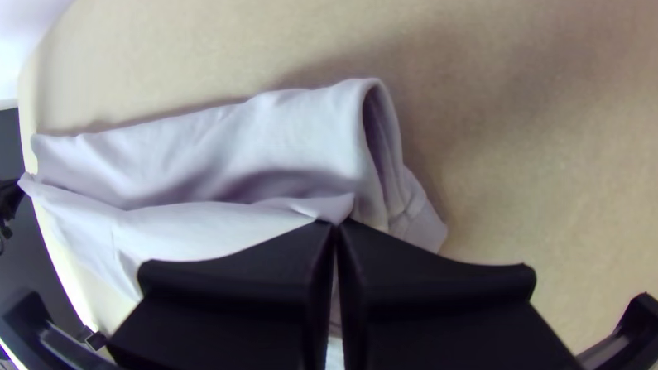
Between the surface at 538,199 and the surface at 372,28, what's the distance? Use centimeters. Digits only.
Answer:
11.3
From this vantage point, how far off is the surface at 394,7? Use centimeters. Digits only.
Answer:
10.4
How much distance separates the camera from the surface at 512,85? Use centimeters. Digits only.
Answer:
9.9
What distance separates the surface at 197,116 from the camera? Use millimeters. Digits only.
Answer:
145
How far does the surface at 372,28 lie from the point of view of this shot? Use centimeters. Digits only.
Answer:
11.1
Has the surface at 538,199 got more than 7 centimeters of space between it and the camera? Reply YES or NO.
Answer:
YES
